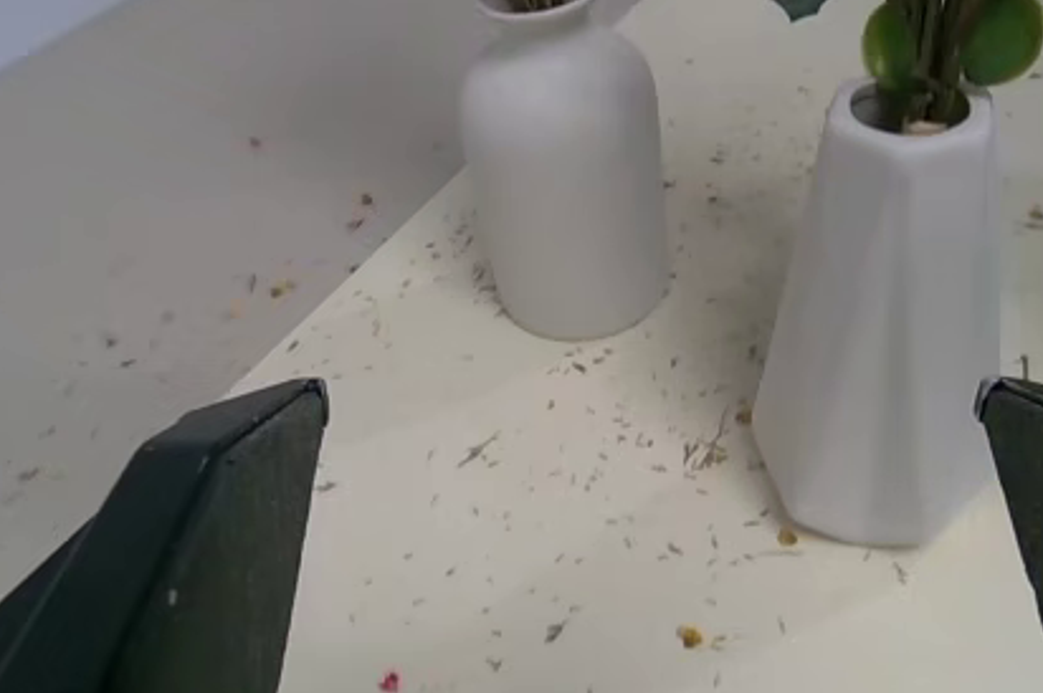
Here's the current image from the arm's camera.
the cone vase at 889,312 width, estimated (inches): 2.4
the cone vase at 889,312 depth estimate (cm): 25.6
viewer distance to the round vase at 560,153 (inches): 13.7
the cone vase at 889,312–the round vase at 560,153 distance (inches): 5.4
